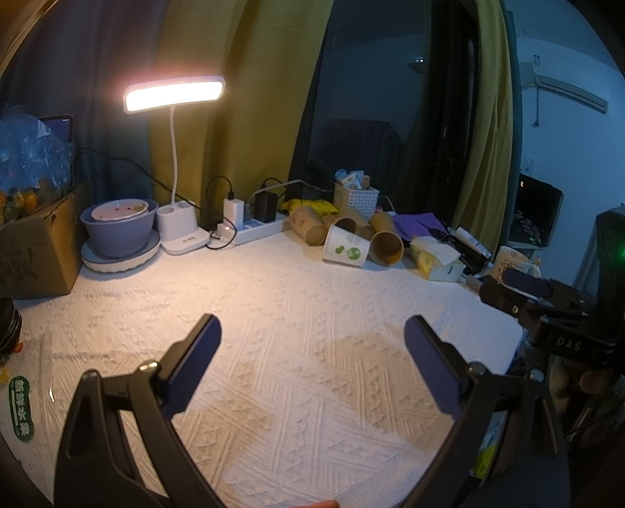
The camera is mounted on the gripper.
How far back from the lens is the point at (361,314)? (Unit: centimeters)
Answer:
Approx. 33.6 centimeters
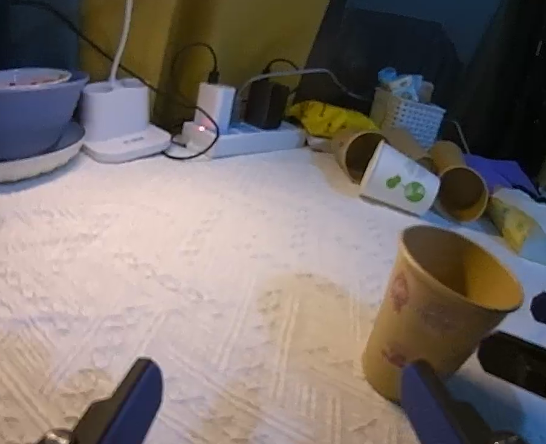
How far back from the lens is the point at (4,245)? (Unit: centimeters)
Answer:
Approx. 21.4 centimeters
